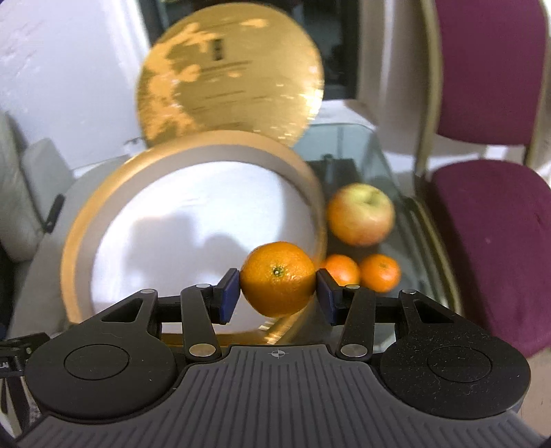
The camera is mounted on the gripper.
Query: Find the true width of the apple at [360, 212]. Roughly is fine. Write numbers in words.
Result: eighty millimetres
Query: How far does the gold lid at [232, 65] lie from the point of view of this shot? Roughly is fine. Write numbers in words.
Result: four hundred six millimetres
